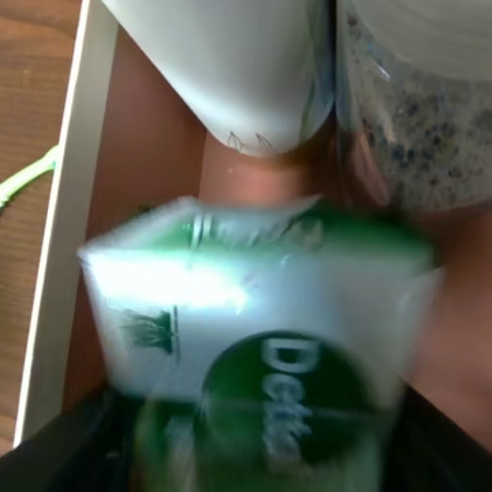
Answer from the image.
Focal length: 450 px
> how much do we shift the wrist sideways to center the fingers on the white Pantene bottle at pixel 238,52
0.003 m to the left
> How far is it, along the gripper's heading, from the fingertips to the white Pantene bottle at pixel 238,52?
0.018 m
